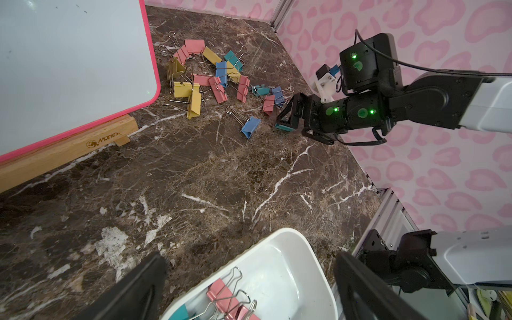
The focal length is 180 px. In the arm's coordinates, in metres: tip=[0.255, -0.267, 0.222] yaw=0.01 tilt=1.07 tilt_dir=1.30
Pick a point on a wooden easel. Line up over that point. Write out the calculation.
Wooden easel: pixel (66, 155)
Spot straight below the gripper: (183, 268)
Error right in the image: about -0.155 m
Error up in the image: about 0.101 m
Image right, in the arm's axes = (cos(yaw), sin(yaw)) = (cos(0.01), sin(0.01)) = (1.000, 0.010)
Image up, in the arm's axes = (-sin(yaw), cos(yaw)) = (-0.010, 1.000)
Move = error right * image right + error up * image up = -0.155 * (1.000, 0.010) + 0.101 * (-0.010, 1.000) = (-0.156, 0.099) m
Target = tip + move = (0.255, -0.267) + (-0.156, 0.099) = (0.099, -0.168) m
Distance to move = sqrt((-0.156)^2 + 0.099^2) = 0.185 m
Already lined up (within 0.02 m)? 0.185 >= 0.02, so no
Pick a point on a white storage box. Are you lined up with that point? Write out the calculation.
White storage box: pixel (276, 266)
Spot straight below the gripper: (183, 268)
Error right in the image: about 0.158 m
Error up in the image: about 0.003 m
Image right, in the arm's axes = (cos(yaw), sin(yaw)) = (cos(0.01), sin(0.01)) = (1.000, 0.010)
Image up, in the arm's axes = (-sin(yaw), cos(yaw)) = (-0.010, 1.000)
Move = error right * image right + error up * image up = 0.158 * (1.000, 0.010) + 0.003 * (-0.010, 1.000) = (0.158, 0.005) m
Target = tip + move = (0.255, -0.267) + (0.158, 0.005) = (0.413, -0.262) m
Distance to move = sqrt(0.158^2 + 0.005^2) = 0.158 m
Lined up (within 0.02 m)? 0.158 >= 0.02, so no
